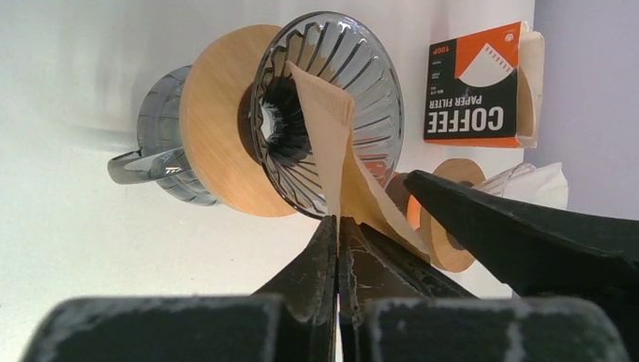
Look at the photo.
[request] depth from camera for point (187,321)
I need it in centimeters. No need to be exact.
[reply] 3cm
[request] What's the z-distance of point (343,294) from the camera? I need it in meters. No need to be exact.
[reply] 0.08m
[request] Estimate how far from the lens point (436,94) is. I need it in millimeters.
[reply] 526mm
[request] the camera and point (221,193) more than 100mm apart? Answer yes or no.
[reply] yes
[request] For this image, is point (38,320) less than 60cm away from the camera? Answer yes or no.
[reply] yes
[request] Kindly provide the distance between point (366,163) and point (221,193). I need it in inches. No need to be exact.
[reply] 3in
